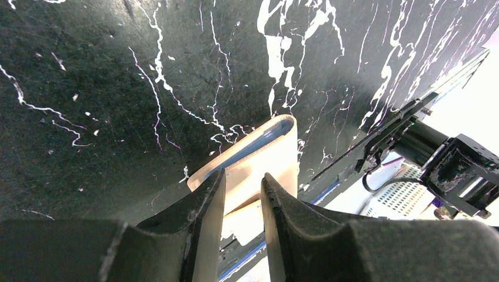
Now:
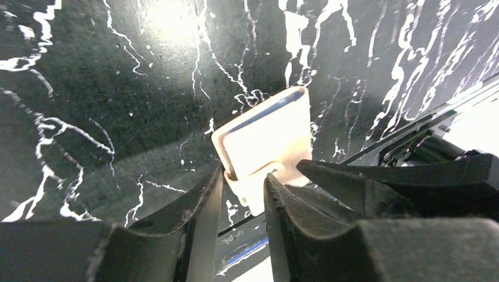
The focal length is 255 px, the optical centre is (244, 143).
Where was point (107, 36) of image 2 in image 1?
[22, 114]
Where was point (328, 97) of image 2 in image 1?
[315, 112]
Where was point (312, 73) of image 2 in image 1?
[297, 93]
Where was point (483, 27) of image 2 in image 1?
[470, 10]
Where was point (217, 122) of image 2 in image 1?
[192, 168]
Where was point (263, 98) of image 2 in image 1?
[245, 132]
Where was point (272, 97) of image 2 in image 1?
[255, 130]
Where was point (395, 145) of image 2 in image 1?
[381, 137]
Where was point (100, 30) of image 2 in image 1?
[9, 110]
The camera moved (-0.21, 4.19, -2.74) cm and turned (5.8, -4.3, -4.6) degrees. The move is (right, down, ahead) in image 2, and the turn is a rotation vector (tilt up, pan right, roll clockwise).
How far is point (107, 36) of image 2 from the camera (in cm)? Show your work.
Match in image 1: (22, 114)
Lens distortion: small
With the camera's turn undone = (22, 114) rotated by (-5.8, 4.3, 4.6) degrees = (57, 125)
Shift in y = 125 - 36 = 89 px
Pixels from centre = 125 - 143 = -18 px
Depth = (focal length * move down - pixels from centre * move ahead) / shift = (255 * 4.19 - (-18) * (-2.74)) / 89 = (1068.45 - 49.32) / 89 = 1019.13 / 89 = 11.5 cm
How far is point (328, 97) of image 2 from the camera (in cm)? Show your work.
Match in image 1: (315, 112)
Lens distortion: small
With the camera's turn undone = (315, 112) rotated by (-5.8, 4.3, 4.6) degrees = (337, 144)
Shift in y = 144 - 97 = 47 px
Pixels from centre = 144 - 143 = 1 px
Depth = (focal length * move down - pixels from centre * move ahead) / shift = (255 * 4.19 - 1 * (-2.74)) / 47 = (1068.45 - (-2.74)) / 47 = 1071.19 / 47 = 22.8 cm
